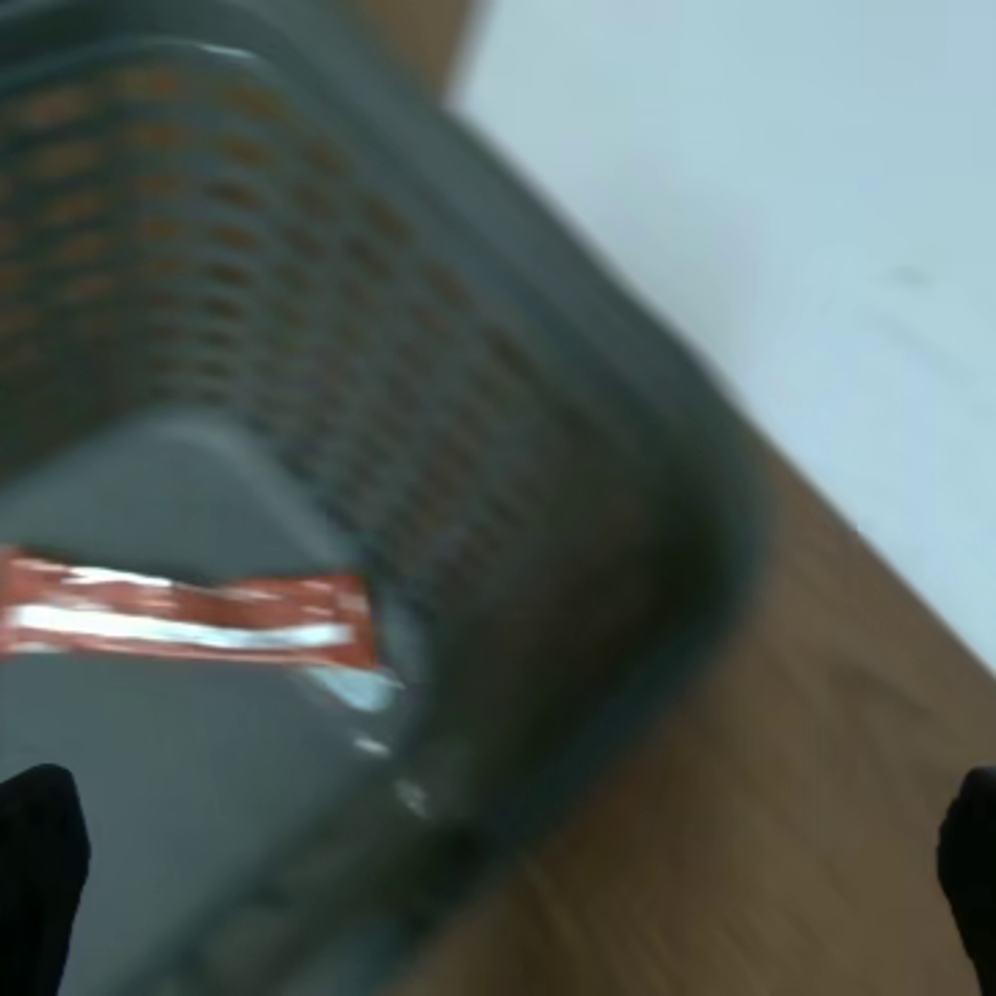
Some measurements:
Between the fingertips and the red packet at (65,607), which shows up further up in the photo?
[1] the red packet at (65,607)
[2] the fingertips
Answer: 1
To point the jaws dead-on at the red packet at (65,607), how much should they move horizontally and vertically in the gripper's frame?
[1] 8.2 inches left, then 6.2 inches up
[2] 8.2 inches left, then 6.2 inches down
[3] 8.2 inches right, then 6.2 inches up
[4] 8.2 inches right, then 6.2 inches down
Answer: 2
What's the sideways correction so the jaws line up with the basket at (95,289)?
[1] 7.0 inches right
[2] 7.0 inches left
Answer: 2
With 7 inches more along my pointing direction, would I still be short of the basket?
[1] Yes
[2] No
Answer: 1
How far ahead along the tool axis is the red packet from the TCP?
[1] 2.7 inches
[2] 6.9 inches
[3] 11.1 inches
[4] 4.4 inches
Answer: 3
